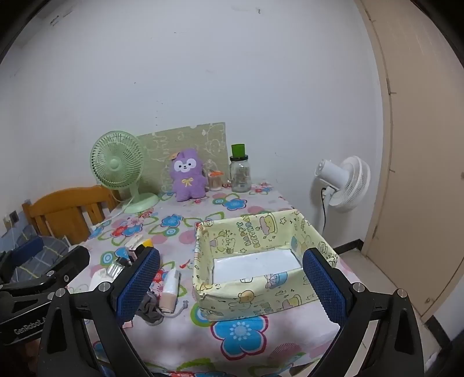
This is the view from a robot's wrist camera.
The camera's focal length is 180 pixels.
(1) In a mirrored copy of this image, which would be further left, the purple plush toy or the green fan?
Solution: the purple plush toy
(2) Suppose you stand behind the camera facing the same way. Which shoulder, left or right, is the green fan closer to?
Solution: left
